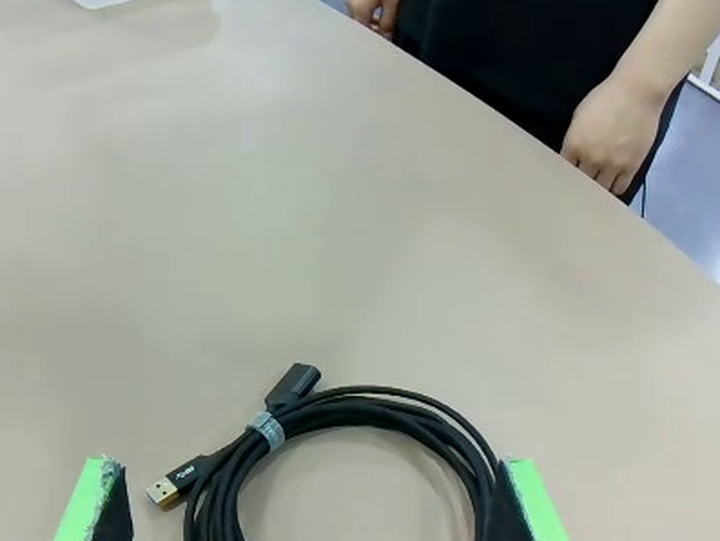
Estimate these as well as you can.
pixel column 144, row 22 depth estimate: 66 centimetres
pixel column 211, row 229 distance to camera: 43 centimetres
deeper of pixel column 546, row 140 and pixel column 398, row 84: Pixel column 546, row 140
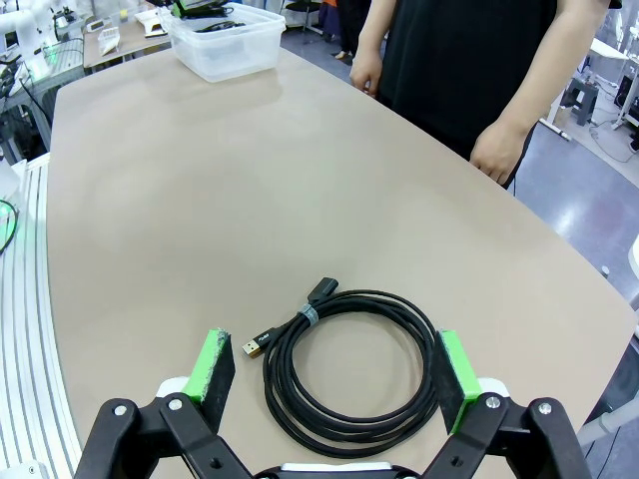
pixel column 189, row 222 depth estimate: 41 centimetres
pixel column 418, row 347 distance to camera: 32 centimetres
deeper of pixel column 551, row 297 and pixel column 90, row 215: Pixel column 90, row 215
